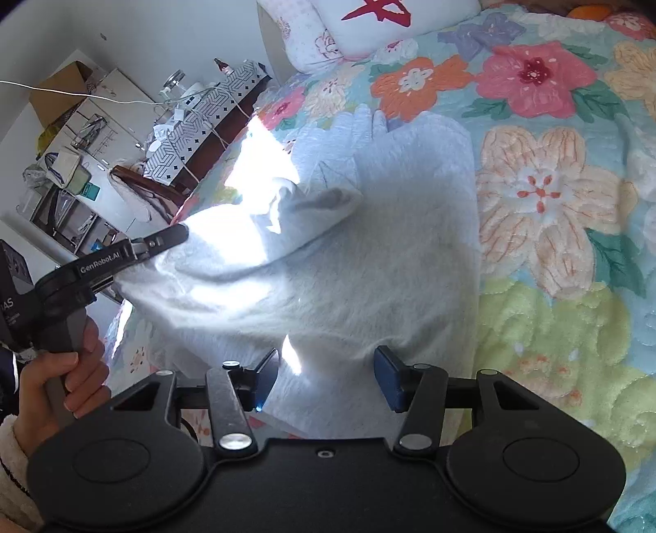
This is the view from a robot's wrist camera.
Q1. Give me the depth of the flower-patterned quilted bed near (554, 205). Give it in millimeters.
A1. 155 millimeters.

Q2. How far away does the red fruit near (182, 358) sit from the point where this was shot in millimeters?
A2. Not in frame.

